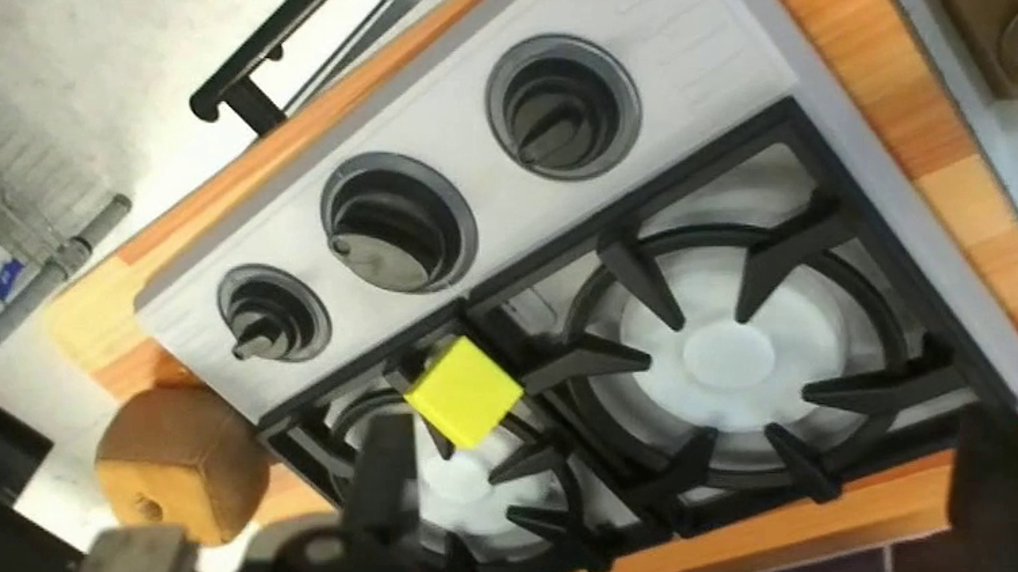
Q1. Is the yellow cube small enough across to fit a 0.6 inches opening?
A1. no

